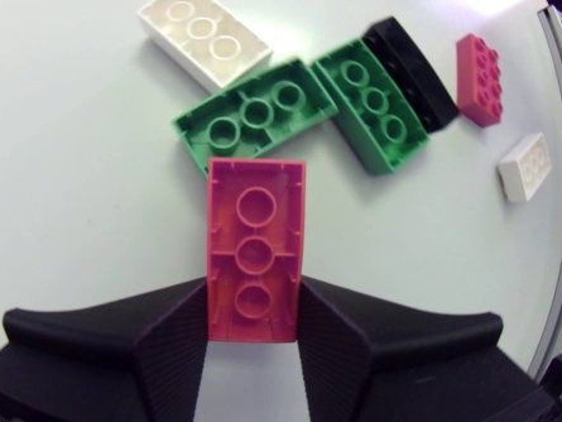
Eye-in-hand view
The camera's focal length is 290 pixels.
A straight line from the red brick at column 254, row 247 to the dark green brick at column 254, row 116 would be 6 cm long.
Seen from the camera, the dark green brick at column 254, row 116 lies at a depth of 12 cm.
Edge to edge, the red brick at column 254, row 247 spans 3 cm.
